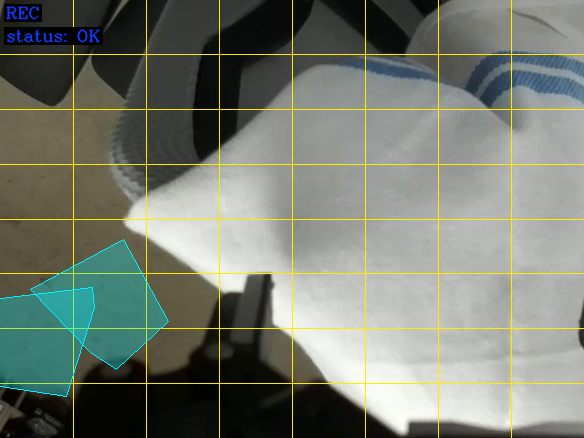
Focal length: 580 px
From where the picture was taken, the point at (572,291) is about 19.5 centimeters away.
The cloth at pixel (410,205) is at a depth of 19.3 centimeters.
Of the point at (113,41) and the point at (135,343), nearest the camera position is the point at (113,41).
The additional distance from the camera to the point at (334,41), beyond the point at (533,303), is 38.5 centimeters.
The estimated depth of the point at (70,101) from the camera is 154.0 centimeters.
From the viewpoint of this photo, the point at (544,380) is 18.6 centimeters away.
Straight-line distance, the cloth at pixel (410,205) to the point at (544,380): 7.3 centimeters.
